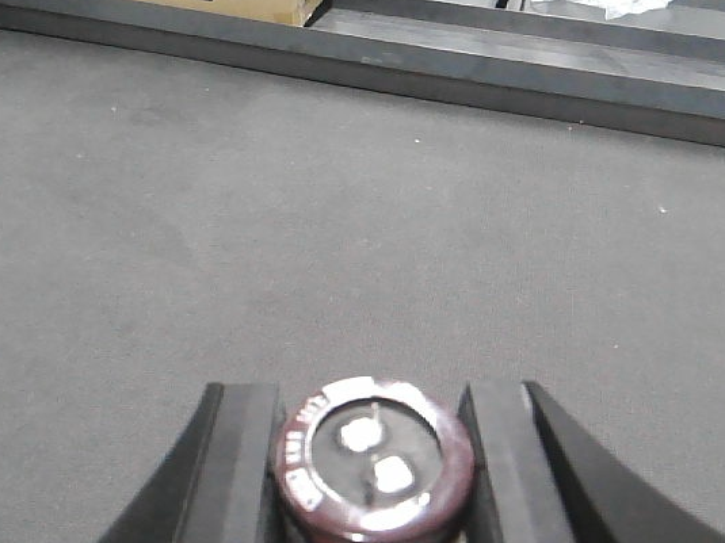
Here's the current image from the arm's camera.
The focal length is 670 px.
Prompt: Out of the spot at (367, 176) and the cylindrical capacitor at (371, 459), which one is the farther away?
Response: spot at (367, 176)

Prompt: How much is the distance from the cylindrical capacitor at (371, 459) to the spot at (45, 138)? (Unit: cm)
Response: 83.0

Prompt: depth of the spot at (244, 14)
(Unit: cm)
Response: 94.9

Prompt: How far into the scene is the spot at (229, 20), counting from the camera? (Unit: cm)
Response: 92.6

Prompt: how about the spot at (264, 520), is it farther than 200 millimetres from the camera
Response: nope

